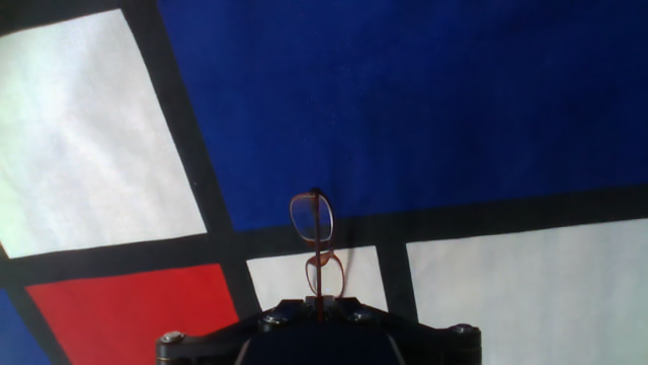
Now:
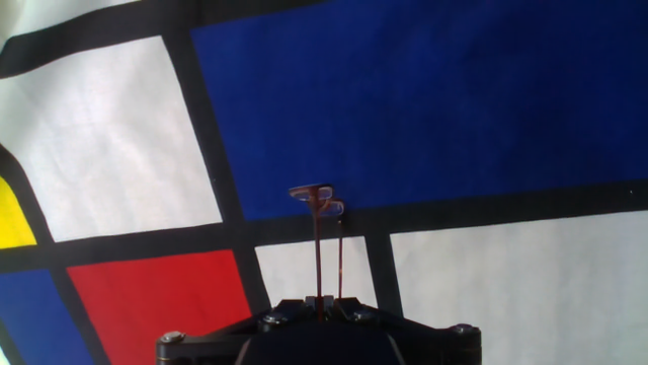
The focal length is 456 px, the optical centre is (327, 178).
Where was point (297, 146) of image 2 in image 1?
[294, 143]
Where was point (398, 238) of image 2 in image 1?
[415, 248]
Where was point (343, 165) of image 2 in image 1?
[351, 165]
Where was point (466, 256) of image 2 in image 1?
[494, 266]
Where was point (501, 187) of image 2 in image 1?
[540, 187]
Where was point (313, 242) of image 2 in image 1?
[315, 254]
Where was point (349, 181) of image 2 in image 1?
[358, 184]
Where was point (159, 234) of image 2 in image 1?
[132, 248]
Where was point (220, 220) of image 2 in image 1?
[204, 230]
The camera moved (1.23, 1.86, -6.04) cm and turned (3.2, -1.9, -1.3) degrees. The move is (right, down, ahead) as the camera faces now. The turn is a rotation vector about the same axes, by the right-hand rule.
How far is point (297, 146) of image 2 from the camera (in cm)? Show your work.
Same point in image 1: (294, 143)
Lens distortion: small
Without the rotation = (294, 143) rotated by (-3.2, 1.9, 1.3) degrees = (310, 168)
Disparity in y = 168 - 146 = 22 px
Pixels from centre = 168 - 178 = -10 px
Depth = (focal length * move down - pixels from centre * move ahead) / disparity = (456 * 1.86 - (-10) * (-6.04)) / 22 = (848.16 - 60.4) / 22 = 787.76 / 22 = 35.8 cm
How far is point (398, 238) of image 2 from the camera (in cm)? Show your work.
Same point in image 1: (415, 248)
Lens distortion: small
Without the rotation = (415, 248) rotated by (-3.2, 1.9, 1.3) degrees = (430, 277)
Disparity in y = 277 - 238 = 39 px
Pixels from centre = 277 - 178 = 99 px
Depth = (focal length * move down - pixels from centre * move ahead) / disparity = (456 * 1.86 - 99 * (-6.04)) / 39 = (848.16 - (-597.96)) / 39 = 1446.12 / 39 = 37.1 cm
